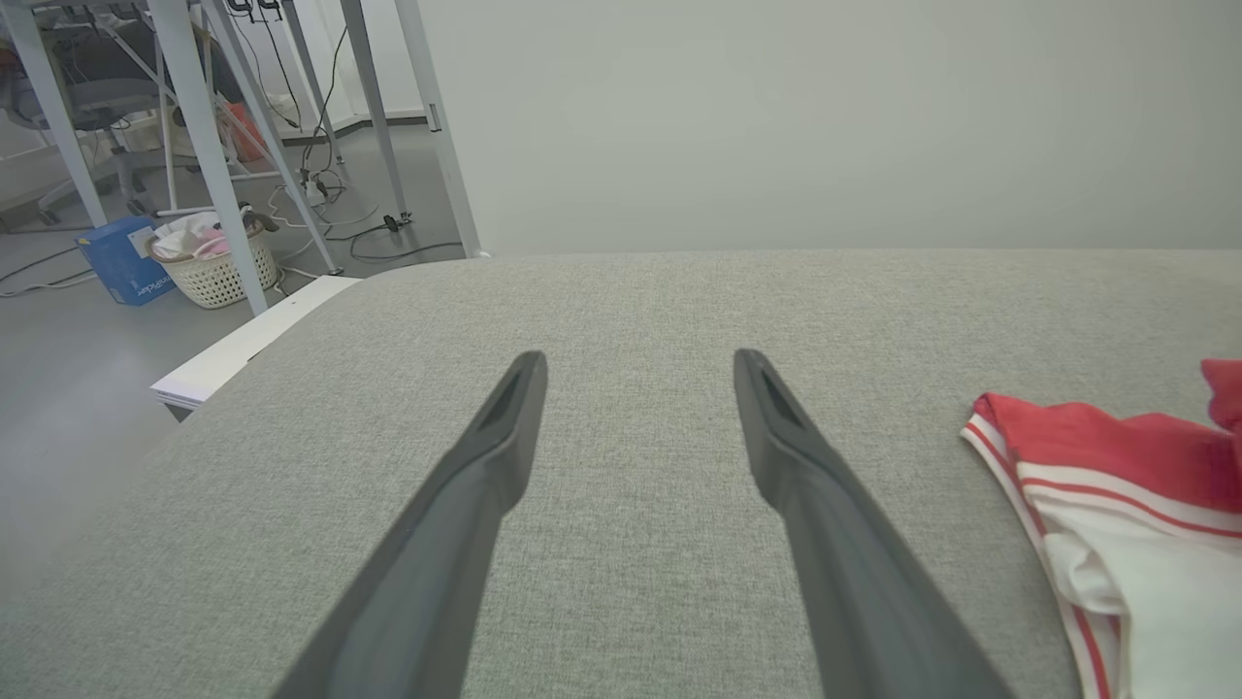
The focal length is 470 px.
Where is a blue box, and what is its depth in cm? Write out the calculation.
Location: (136, 280)
Edges: (111, 223), (143, 304)
Apparent size = sqrt((143 - 111)**2 + (304 - 223)**2) = 87 px
Actual size ~ 22.8 cm
Distance = focal length * actual size / apparent size = 470 * 22.8 / 87 = 123.2 cm
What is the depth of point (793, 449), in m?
0.077
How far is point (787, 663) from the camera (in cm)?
15.9
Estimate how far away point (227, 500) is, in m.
0.237
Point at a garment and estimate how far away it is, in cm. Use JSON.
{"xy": [1123, 486], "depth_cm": 17.5}
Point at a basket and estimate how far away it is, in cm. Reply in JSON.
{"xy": [205, 278], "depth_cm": 113.8}
